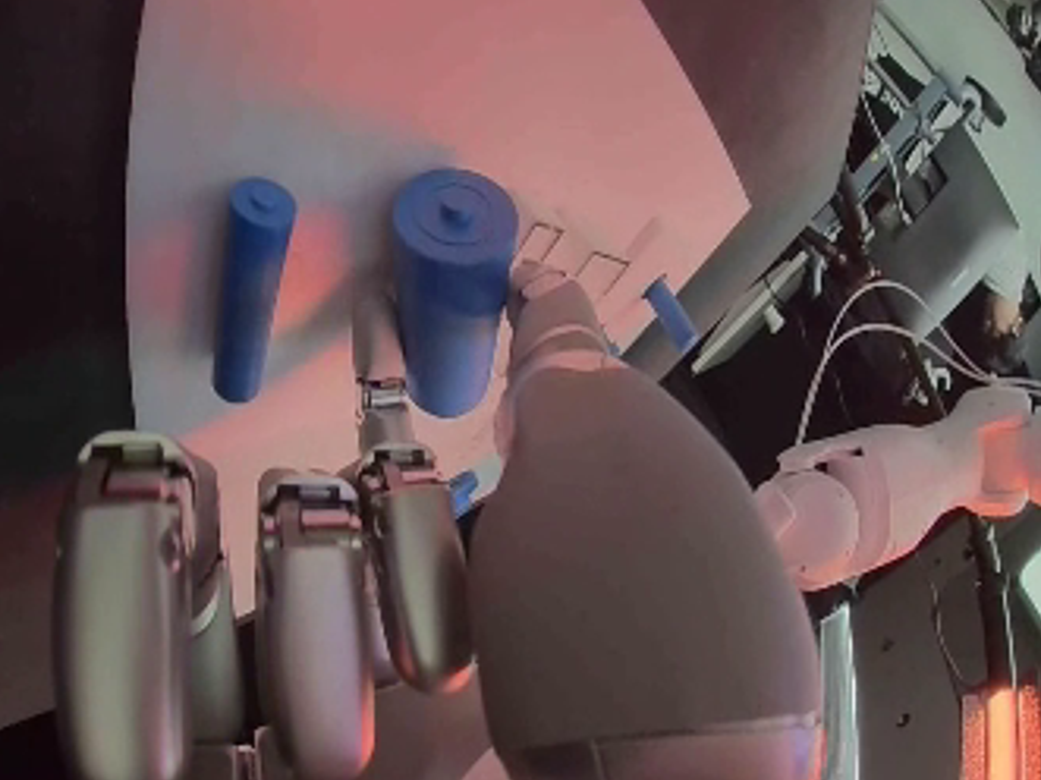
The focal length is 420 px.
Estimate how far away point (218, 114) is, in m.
0.065
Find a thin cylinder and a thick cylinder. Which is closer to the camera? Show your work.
Thin cylinder: at (250, 287), depth ≈ 8.3 cm
Thick cylinder: at (451, 287), depth ≈ 10.7 cm
Compare the depths: 8.3 < 10.7
Closer: thin cylinder
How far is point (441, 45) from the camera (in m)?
0.081
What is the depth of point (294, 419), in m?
0.159
